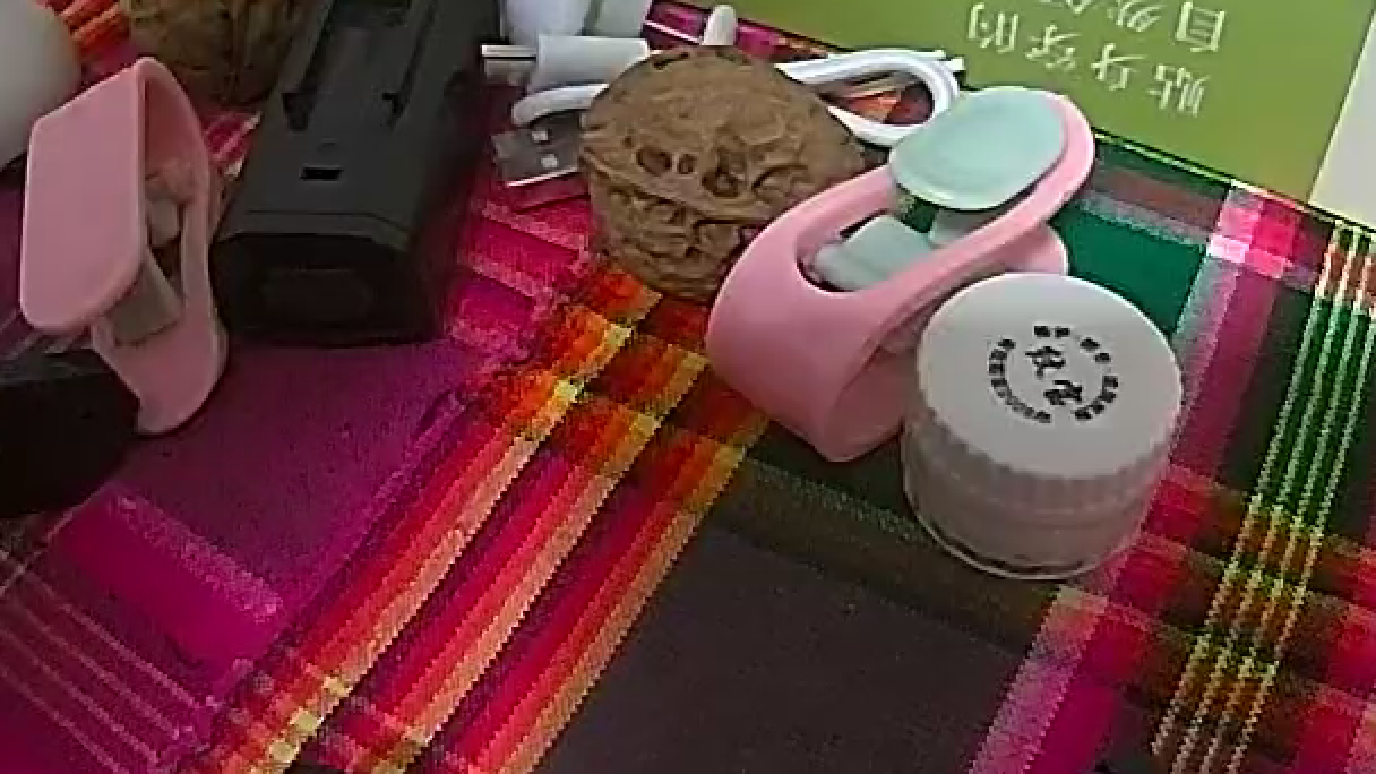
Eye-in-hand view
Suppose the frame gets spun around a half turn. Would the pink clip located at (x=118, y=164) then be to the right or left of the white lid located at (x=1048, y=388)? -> right
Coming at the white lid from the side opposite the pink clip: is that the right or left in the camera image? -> right
